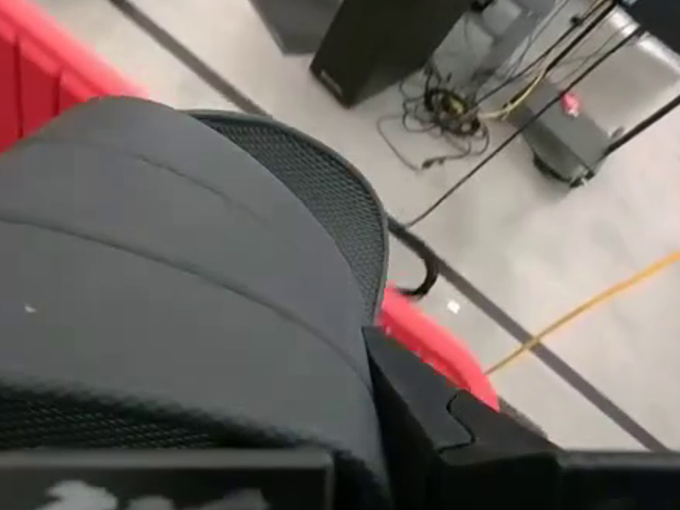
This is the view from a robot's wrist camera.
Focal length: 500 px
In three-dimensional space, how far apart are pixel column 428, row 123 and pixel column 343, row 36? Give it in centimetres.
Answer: 63.0 centimetres
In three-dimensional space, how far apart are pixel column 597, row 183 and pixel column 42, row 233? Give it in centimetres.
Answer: 294.7 centimetres
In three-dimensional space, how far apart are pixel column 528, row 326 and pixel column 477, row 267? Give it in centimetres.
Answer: 28.4 centimetres
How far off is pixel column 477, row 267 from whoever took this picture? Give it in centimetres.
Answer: 195.6 centimetres
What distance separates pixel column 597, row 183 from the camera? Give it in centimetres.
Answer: 266.4 centimetres
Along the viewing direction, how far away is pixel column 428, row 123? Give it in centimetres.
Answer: 222.8 centimetres
